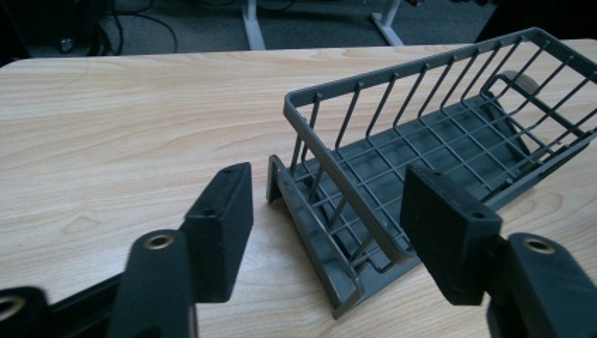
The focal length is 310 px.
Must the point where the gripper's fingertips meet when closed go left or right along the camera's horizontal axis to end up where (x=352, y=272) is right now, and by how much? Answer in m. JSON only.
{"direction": "right", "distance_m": 0.018}

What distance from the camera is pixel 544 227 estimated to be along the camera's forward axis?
256 mm

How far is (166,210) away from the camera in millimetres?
214

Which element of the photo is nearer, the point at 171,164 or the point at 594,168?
the point at 171,164

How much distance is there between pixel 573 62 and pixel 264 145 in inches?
9.59

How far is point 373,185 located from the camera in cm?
22.8

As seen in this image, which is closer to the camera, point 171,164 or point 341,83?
point 341,83

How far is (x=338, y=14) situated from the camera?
173.0 centimetres

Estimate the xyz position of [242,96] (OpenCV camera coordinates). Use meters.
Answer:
(-0.053, -0.069, 0.291)

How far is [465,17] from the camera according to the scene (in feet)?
6.56

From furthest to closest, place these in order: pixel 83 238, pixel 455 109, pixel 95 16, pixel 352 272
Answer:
1. pixel 95 16
2. pixel 455 109
3. pixel 83 238
4. pixel 352 272

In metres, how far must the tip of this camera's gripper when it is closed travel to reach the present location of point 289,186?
0.09

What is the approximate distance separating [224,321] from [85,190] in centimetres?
13.4

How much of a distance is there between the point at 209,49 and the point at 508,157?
4.356ft

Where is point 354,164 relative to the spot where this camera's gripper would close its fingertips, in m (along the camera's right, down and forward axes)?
(0.033, -0.011, 0.120)

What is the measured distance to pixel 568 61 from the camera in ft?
0.74

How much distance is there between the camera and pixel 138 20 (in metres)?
1.39

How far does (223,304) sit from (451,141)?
22.0 cm

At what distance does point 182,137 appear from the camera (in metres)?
0.25

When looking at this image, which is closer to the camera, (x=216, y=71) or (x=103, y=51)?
(x=216, y=71)

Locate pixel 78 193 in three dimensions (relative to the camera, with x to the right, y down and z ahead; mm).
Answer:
(-153, 17, 211)

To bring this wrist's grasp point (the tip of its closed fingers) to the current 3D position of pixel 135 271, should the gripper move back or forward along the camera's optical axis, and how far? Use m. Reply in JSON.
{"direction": "back", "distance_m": 0.056}

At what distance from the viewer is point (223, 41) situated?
139.7 centimetres

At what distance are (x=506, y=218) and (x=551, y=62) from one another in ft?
1.04

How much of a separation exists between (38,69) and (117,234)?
188 mm

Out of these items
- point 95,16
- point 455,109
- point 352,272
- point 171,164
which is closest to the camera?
point 352,272

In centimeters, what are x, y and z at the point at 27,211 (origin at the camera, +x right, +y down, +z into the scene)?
(-17.7, 2.8, 19.8)
